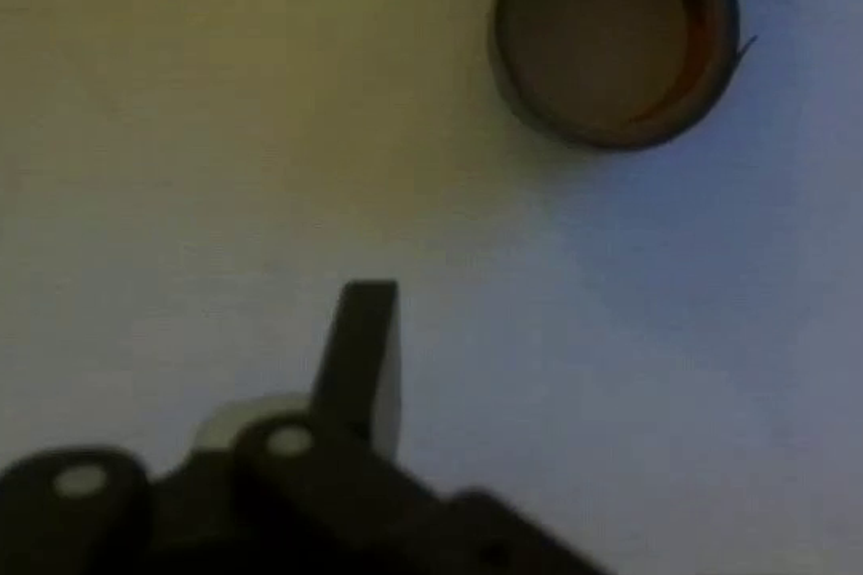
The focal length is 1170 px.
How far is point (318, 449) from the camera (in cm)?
11.4
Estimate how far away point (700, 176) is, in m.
0.248
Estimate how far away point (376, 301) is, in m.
0.148
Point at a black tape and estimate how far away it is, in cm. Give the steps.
Position in the image: (716, 19)
Opposite edges: (493, 39), (737, 14)
Size in the image = sqrt((737 - 493)^2 + (39 - 14)^2) = 245 px
Actual size ≈ 4.7 cm
Depth = focal length * actual size / size in the image = 1170 * 4.7 / 245 = 22.4 cm
